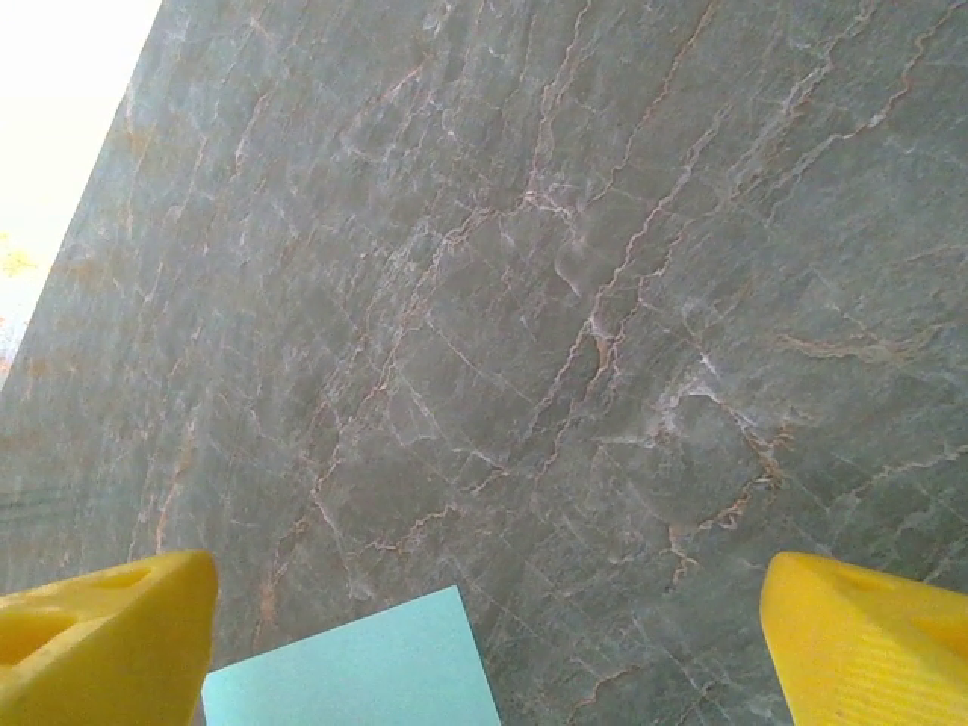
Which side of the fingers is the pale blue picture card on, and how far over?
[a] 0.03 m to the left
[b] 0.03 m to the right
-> a
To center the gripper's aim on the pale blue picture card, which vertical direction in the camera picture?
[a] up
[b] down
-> b
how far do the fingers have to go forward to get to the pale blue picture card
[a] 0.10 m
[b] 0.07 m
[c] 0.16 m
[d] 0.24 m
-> b
